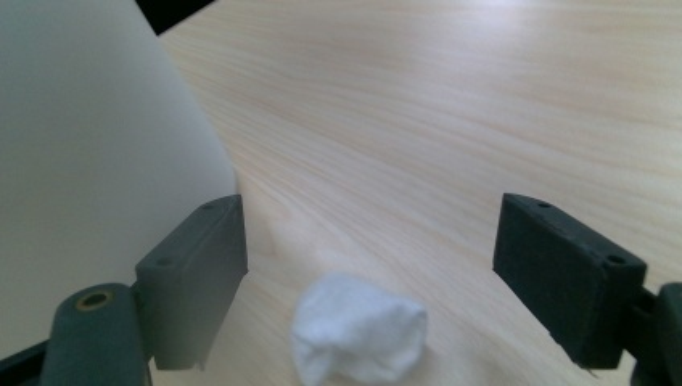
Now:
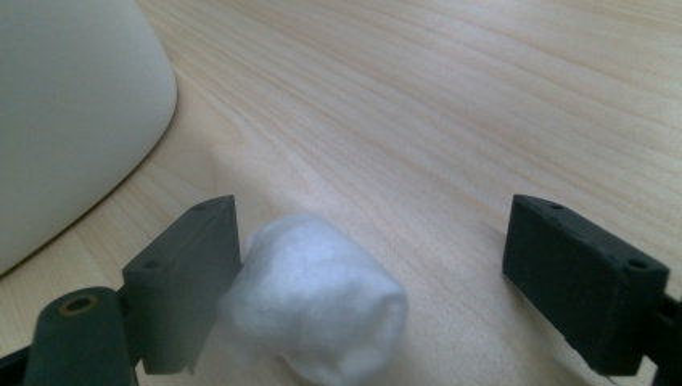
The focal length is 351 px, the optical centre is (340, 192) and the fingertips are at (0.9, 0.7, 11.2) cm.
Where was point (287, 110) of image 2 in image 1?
[320, 190]
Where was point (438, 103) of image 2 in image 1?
[434, 178]
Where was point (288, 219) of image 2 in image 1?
[333, 273]
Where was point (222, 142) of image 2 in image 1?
[275, 218]
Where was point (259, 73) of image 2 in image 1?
[296, 162]
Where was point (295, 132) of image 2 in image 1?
[329, 207]
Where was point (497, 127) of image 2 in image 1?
[479, 193]
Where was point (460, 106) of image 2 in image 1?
[451, 179]
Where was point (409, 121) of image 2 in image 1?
[413, 193]
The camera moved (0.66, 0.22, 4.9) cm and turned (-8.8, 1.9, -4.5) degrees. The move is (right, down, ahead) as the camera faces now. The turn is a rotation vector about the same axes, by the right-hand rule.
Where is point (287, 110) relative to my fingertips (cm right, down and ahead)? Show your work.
In image 1: (320, 190)
Lens distortion: small
Without the rotation = (320, 190) rotated by (8.8, -1.9, 4.5) degrees = (310, 134)
Shift in y = 134 - 110 = 24 px
Pixels from centre = 134 - 192 = -58 px
Depth = (focal length * move down - pixels from centre * move ahead) / shift = (351 * 0.22 - (-58) * 4.9) / 24 = (77.22 - (-284.2)) / 24 = 361.42 / 24 = 15.1 cm
Right of the camera = (x - centre x) * depth / focal length = (287 - 340) * 15.1 / 351 = -2.3 cm
Down from the camera = (y - centre y) * depth / focal length = (110 - 192) * 15.1 / 351 = -3.5 cm
Offset = (right, down, depth) - fingertips = (-2.3, -3.5, 15.1) - (0.9, 0.7, 11.2) = (-3.2, -4.2, 3.9) cm
Between the fingers? no
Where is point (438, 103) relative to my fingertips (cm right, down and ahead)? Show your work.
In image 1: (434, 178)
Lens distortion: small
Without the rotation = (434, 178) rotated by (8.8, -1.9, 4.5) degrees = (426, 131)
Shift in y = 131 - 103 = 28 px
Pixels from centre = 131 - 192 = -61 px
Depth = (focal length * move down - pixels from centre * move ahead) / shift = (351 * 0.22 - (-61) * 4.9) / 28 = (77.22 - (-298.9)) / 28 = 376.12 / 28 = 13.4 cm
Right of the camera = (x - centre x) * depth / focal length = (438 - 340) * 13.4 / 351 = 3.7 cm
Down from the camera = (y - centre y) * depth / focal length = (103 - 192) * 13.4 / 351 = -3.4 cm
Offset = (right, down, depth) - fingertips = (3.7, -3.4, 13.4) - (0.9, 0.7, 11.2) = (2.8, -4.1, 2.2) cm
Between the fingers? no
